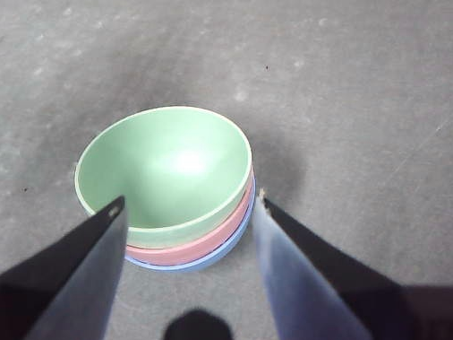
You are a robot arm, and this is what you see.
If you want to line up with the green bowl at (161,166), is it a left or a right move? left
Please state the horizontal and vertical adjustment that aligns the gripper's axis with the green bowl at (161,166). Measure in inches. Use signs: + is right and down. (-1.2, 4.7)
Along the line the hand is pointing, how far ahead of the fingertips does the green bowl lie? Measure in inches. 10.4
